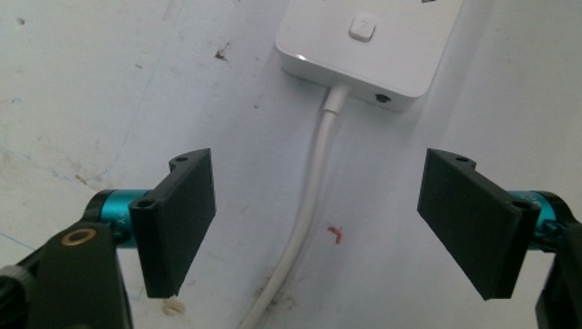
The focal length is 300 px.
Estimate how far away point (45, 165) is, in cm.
20.3
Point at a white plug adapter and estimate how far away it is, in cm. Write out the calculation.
Position in the image: (367, 44)
Endpoints: (282, 55), (441, 55)
Apparent span = 441 - 282 = 159 px
Real span ~ 8.3 cm
Distance = focal length * real span / apparent span = 300 * 8.3 / 159 = 15.7 cm
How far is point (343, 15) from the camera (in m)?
0.159
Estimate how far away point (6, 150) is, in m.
0.208
